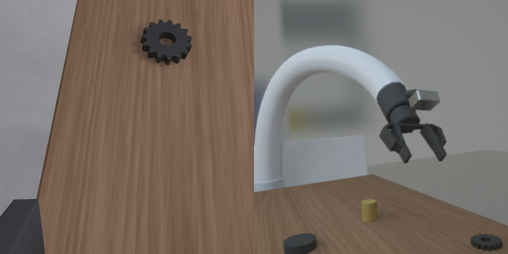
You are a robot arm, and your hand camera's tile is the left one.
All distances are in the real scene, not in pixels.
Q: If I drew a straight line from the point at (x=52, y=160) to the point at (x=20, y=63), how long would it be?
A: ~0.856 m
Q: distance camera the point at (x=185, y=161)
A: It's roughly 0.212 m from the lens.
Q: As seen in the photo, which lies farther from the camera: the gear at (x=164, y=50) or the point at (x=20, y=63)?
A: the point at (x=20, y=63)
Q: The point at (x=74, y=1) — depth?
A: 1.114 m or so.
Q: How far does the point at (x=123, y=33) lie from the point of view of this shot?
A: Looks like 0.256 m.
